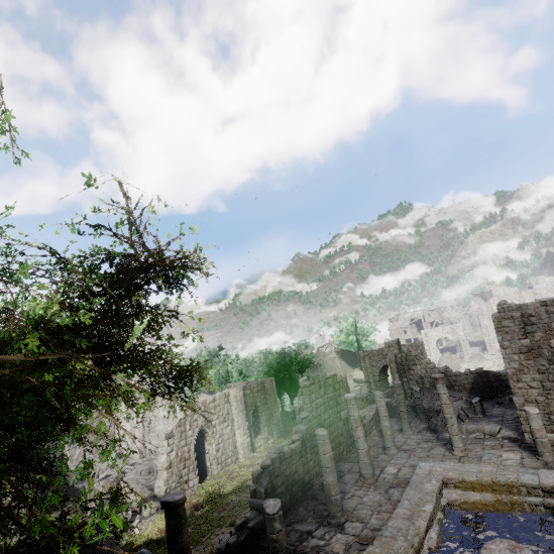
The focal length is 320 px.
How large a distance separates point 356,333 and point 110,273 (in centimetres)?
7844

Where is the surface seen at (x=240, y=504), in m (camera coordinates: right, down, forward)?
(-2.18, 13.81, 19.28)

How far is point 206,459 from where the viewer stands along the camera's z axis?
1010 inches

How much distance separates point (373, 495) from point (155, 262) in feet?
48.5

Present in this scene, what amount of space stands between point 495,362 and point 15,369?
67.0 m

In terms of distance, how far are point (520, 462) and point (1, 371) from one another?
19.3m

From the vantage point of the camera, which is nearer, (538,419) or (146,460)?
(538,419)

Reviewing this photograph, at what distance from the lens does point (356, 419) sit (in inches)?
615

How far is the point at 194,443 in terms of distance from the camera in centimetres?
2441

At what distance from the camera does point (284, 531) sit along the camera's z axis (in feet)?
32.7

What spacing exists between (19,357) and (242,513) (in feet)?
71.4

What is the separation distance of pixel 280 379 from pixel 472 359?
4076cm

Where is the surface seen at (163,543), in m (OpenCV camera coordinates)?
(-5.96, 14.17, 16.87)

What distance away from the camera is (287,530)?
1248cm

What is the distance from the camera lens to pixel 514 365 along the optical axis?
55.3ft

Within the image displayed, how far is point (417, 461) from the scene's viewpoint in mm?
16199

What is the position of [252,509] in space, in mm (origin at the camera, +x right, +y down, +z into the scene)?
(-980, 9563, 13049)

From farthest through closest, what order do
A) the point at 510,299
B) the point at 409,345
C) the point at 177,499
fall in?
the point at 510,299, the point at 409,345, the point at 177,499

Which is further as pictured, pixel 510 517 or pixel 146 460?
pixel 146 460

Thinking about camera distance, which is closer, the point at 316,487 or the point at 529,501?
the point at 529,501

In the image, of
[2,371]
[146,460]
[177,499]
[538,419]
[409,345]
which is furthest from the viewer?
[409,345]

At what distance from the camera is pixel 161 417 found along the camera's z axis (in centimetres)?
3367

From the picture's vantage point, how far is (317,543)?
1132 centimetres
